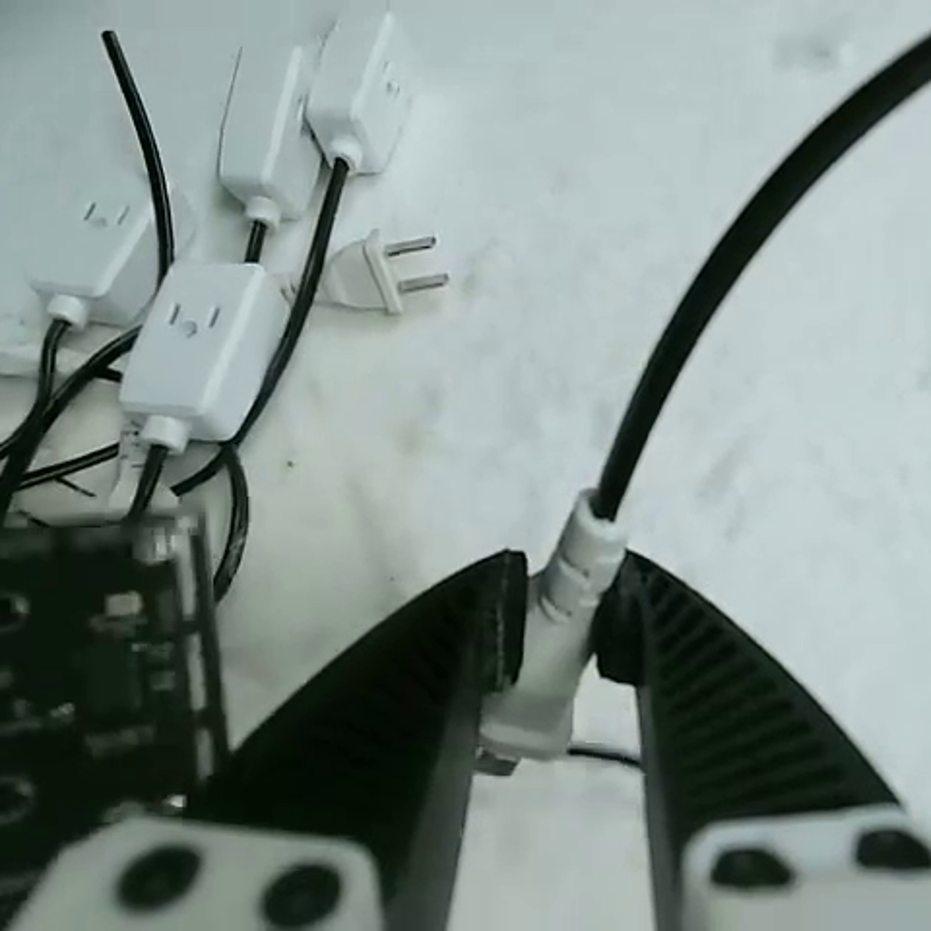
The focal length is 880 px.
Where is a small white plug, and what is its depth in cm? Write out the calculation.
Position in the image: (359, 96)
Edges: (318, 72), (409, 99)
Apparent size = sqrt((409 - 318)^2 + (99 - 72)^2) = 95 px
Real size: about 3.0 cm
Distance from the camera = focal length * real size / apparent size = 880 * 3.0 / 95 = 27.8 cm
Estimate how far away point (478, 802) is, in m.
0.207
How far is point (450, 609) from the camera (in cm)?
12.4
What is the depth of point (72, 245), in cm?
25.6
